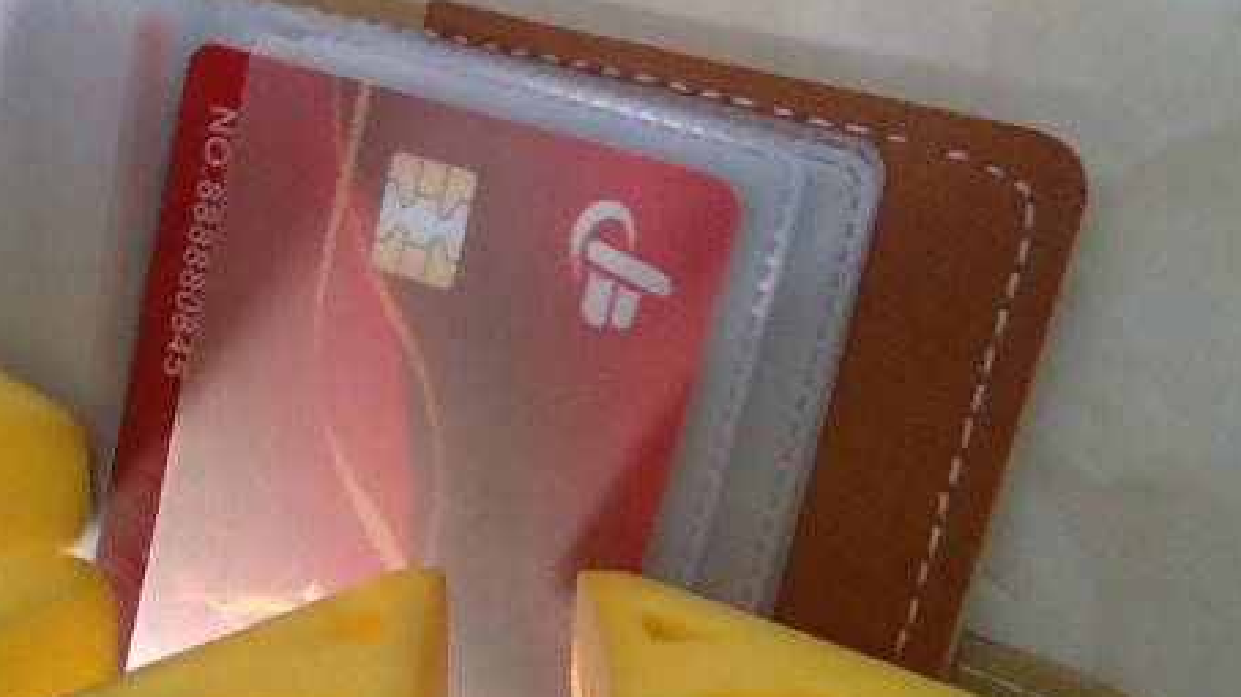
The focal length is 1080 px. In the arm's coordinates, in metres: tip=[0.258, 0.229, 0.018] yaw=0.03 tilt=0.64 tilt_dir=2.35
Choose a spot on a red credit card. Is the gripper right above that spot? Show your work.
Red credit card: at (441, 359)
Spot straight below the gripper: (528, 618)
Gap right in the image ≈ -0.007 m
Gap up in the image ≈ 0.023 m
Image right, in the arm's axes = (cos(yaw), sin(yaw)) = (cos(0.03), sin(0.03)) = (1.000, 0.030)
Image up, in the arm's axes = (-sin(yaw), cos(yaw)) = (-0.030, 1.000)
Move = gap right × image right + gap up × image up = -0.007 × (1.000, 0.030) + 0.023 × (-0.030, 1.000) = (-0.008, 0.023) m
New position = tip + move = (0.258, 0.229) + (-0.008, 0.023) = (0.250, 0.252) m
Distance to move = √((-0.008)² + 0.023²) = 0.024 m
Lined up (within 0.02 m)? 0.024 ≥ 0.02, so no
